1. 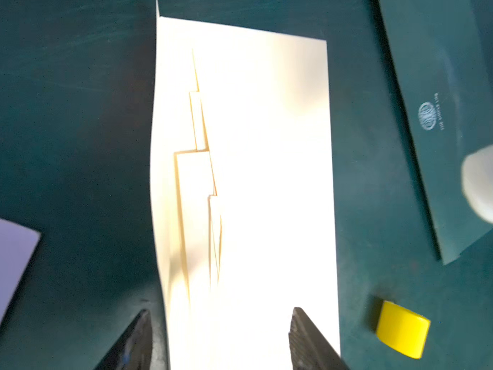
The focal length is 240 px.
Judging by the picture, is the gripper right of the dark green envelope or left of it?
Left.
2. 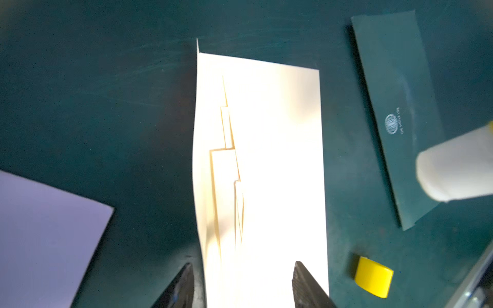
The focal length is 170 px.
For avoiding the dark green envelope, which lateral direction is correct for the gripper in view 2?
Left.
